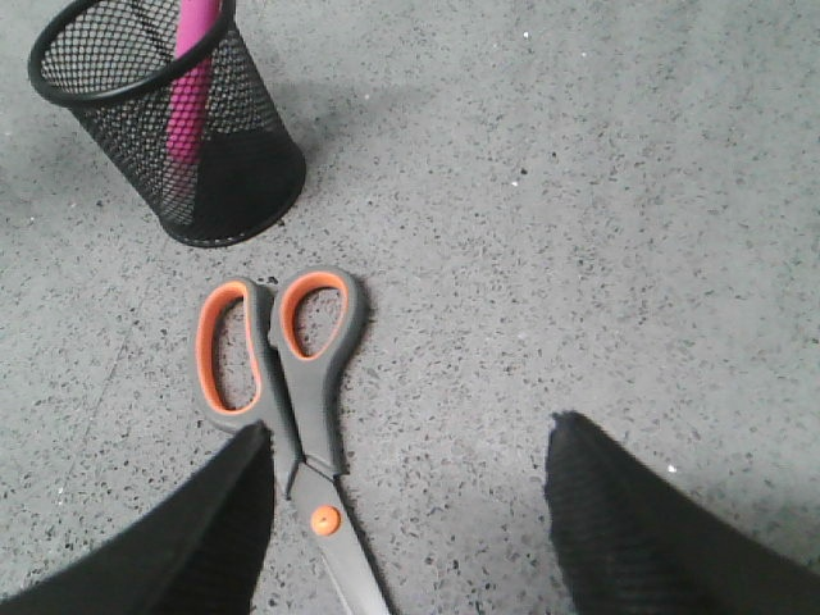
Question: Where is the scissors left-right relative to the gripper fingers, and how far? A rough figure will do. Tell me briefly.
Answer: Estimate: 0.05 metres to the left.

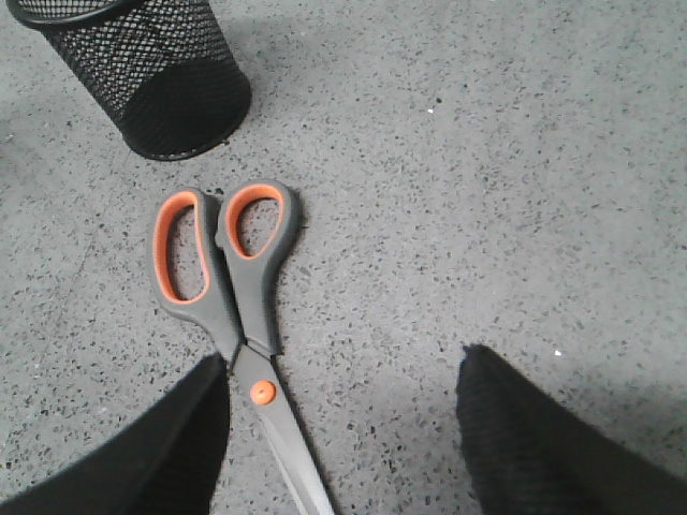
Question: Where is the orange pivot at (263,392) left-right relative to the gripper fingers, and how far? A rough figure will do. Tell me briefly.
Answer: Estimate: 0.03 metres to the left.

